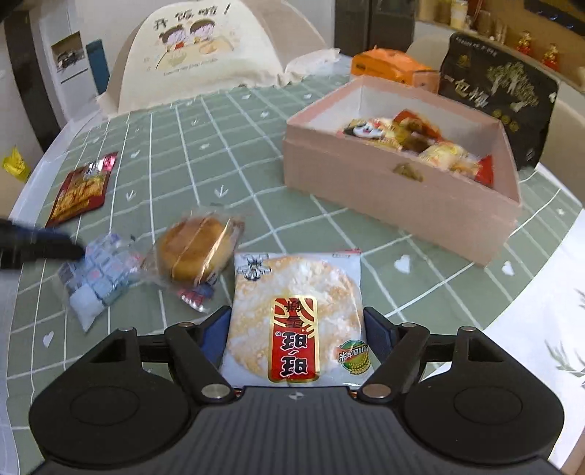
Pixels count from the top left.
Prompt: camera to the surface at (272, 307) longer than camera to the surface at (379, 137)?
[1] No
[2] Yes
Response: [1]

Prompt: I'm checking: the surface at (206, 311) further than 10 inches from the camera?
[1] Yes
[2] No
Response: [2]

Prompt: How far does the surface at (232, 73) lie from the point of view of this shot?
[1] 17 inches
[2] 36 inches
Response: [1]

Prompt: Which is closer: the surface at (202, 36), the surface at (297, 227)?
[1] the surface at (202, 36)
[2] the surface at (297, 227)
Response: [2]

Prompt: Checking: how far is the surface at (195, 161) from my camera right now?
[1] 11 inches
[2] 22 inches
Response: [1]

